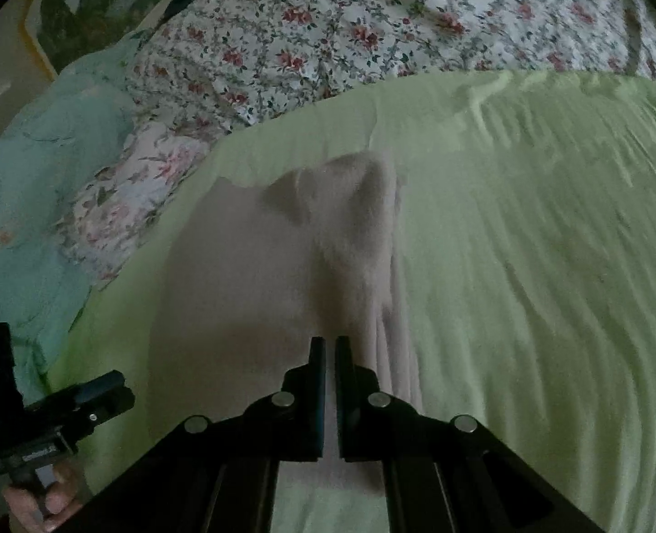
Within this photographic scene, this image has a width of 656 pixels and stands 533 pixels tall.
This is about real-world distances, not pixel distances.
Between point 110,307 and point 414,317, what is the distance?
528 mm

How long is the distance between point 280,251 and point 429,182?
0.526ft

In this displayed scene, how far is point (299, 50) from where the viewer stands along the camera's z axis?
384 mm

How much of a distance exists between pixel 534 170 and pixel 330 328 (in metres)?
0.250

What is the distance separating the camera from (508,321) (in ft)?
0.505

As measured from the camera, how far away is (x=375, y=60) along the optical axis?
0.374 metres

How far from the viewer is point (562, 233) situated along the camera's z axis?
165mm

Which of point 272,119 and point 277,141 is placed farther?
point 272,119

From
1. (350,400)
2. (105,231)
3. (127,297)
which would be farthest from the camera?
(105,231)

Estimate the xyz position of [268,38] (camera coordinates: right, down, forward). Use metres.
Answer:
(-0.101, -0.394, 0.357)

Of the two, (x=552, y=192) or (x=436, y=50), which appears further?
(x=436, y=50)

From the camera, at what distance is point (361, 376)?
92 millimetres

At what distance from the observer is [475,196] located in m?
0.227

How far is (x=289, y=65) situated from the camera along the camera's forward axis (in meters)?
0.413

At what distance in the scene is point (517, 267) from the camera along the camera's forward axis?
17.2 cm

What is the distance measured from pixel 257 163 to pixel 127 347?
1.134 feet

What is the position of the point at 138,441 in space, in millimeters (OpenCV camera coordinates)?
(-202, 185, 203)

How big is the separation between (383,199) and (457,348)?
11.7cm

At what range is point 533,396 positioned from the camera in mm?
118

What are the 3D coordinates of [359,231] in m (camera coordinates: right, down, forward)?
(0.020, -0.023, 0.183)

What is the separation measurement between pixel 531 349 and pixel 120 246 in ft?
2.211

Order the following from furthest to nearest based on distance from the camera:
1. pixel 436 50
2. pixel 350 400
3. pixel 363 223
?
1. pixel 436 50
2. pixel 363 223
3. pixel 350 400

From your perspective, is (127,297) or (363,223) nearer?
(363,223)
